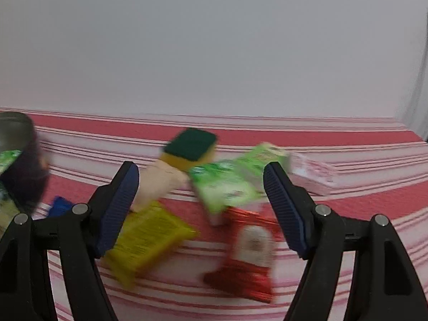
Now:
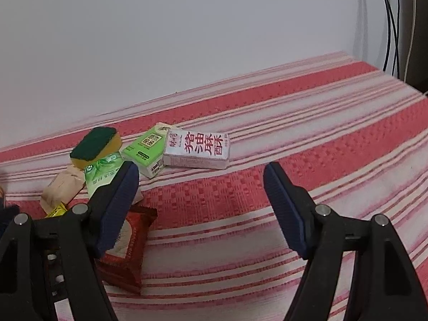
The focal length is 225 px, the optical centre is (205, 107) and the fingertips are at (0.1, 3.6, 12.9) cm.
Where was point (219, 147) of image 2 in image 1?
[330, 176]
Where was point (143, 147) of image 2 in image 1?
[258, 162]
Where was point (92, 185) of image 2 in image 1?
[207, 189]
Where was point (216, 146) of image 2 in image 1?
[328, 174]
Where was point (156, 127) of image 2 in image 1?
[264, 145]
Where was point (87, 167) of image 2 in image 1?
[194, 168]
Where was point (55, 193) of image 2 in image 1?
[146, 188]
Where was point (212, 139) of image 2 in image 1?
[326, 168]
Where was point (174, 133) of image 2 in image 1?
[297, 155]
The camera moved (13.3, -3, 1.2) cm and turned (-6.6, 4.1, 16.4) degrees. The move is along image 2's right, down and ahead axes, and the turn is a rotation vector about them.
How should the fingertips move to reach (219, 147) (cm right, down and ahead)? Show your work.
In image 1: (330, 176)
Lens distortion: too large to triangulate
Depth by eye ≈ 23.9 cm
Right of the camera = (x − centre x) × depth / focal length = (219 − 205) × 23.9 / 225 = 1.5 cm
Down from the camera = (y − centre y) × depth / focal length = (147 − 107) × 23.9 / 225 = 4.2 cm
Offset = (right, down, depth) − fingertips = (1.5, 4.2, 23.9) − (0.1, 3.6, 12.9) = (1.4, 0.6, 11.0) cm
Would closing now pinch that exact spot? no
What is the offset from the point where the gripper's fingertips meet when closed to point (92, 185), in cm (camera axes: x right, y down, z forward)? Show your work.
In image 1: (207, 189)
Lens distortion: too large to triangulate
Depth by eye ≈ 21.4 cm
Right of the camera ≈ -12.5 cm
Down from the camera ≈ 8.6 cm
Offset = (right, down, depth) − fingertips = (-12.5, 8.6, 21.4) − (0.1, 3.6, 12.9) = (-12.6, 5.0, 8.5) cm
Would closing now pinch that exact spot? no
